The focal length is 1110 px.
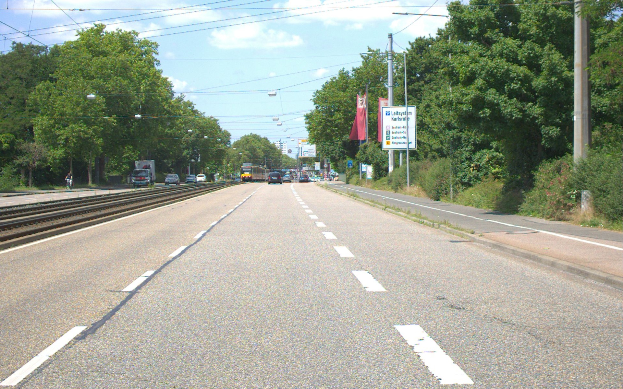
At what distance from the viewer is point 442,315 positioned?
11.7 meters

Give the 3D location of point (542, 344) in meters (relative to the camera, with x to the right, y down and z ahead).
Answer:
(2.04, 1.34, 9.77)

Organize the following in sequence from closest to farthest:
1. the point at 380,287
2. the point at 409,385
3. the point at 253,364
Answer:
the point at 409,385 → the point at 253,364 → the point at 380,287

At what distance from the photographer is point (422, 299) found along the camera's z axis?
43.2ft

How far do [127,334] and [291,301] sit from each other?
296 centimetres

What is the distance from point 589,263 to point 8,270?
8962mm

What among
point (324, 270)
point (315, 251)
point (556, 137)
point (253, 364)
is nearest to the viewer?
point (253, 364)

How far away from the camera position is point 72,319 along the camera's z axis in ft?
37.0

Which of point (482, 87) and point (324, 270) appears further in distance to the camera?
point (482, 87)

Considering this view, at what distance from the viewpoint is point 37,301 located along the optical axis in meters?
12.9

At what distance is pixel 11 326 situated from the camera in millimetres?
10901

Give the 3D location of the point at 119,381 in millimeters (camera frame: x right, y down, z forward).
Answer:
(-1380, 1378, 8078)

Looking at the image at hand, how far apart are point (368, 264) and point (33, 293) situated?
19.8 feet

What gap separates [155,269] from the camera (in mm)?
16944

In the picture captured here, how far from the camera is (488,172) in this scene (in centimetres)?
4724

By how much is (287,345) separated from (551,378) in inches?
98.0

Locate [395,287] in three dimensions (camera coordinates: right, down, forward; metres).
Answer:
(1.12, 1.25, 14.43)

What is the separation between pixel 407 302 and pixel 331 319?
1604 mm

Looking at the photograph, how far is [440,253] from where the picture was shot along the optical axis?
20.8 m

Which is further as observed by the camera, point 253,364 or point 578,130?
point 578,130

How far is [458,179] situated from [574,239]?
26735mm

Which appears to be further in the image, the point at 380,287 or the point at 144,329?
the point at 380,287

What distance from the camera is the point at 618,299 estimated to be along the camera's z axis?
13.5 metres
